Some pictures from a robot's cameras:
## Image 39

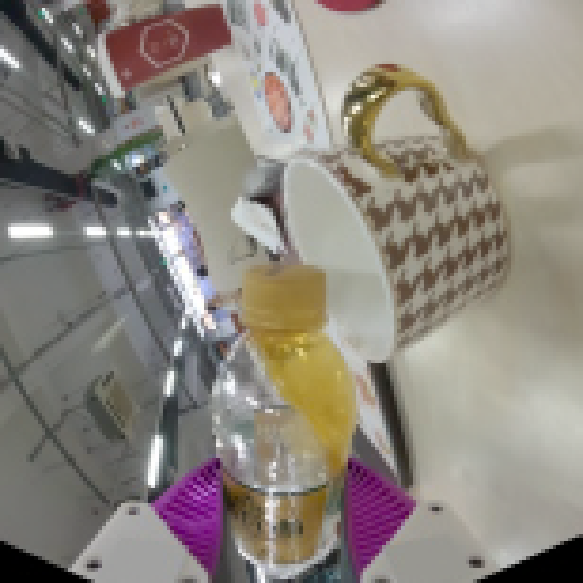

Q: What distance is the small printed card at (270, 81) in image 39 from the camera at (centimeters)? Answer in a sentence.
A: It's 23.3 cm away.
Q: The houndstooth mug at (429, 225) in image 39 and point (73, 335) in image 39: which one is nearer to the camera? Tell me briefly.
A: Going with the houndstooth mug at (429, 225) in image 39.
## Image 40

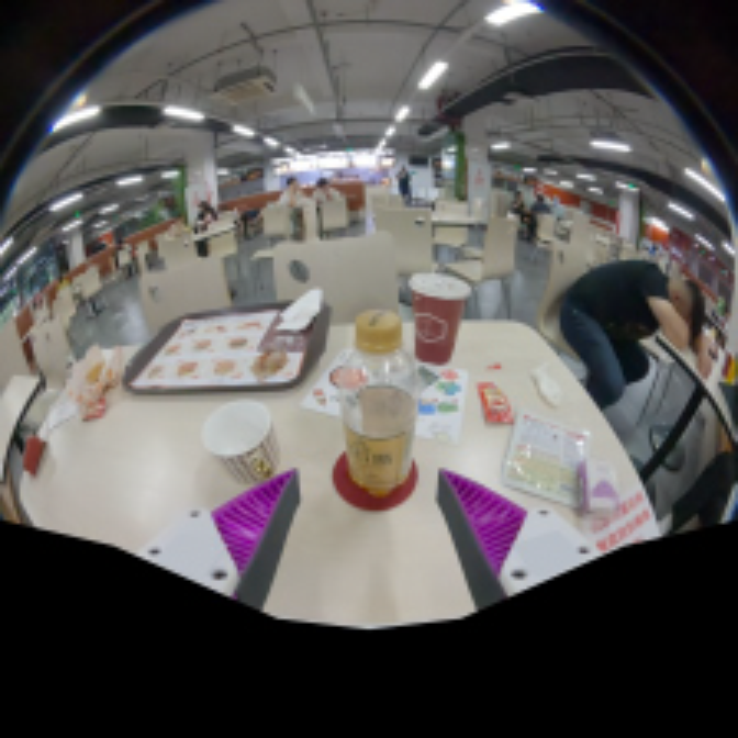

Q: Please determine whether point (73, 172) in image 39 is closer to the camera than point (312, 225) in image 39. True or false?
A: false
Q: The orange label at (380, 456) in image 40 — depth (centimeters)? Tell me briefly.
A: 20.3 cm from the camera.
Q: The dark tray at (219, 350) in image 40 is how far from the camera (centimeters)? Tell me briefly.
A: Approximately 49.0 cm.
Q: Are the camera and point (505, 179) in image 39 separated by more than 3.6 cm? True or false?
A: true
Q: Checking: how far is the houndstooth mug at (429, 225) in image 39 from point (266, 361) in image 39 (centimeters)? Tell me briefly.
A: 6.0 cm
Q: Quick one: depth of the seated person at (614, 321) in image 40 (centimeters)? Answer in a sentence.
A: It's roughly 81.1 cm from the lens.
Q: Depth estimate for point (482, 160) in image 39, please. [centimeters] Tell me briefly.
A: About 9.3 cm.
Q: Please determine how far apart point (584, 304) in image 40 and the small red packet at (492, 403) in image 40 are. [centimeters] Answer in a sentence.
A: It comes to 94.9 cm.
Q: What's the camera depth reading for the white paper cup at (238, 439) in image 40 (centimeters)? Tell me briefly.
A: Estimated at 30.2 cm.
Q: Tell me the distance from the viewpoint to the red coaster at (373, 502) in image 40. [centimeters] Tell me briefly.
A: Looks like 25.9 cm.
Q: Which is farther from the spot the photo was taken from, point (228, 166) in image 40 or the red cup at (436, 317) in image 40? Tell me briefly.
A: Looks like point (228, 166) in image 40.
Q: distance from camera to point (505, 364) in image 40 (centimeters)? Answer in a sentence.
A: I'd estimate 44.4 cm.
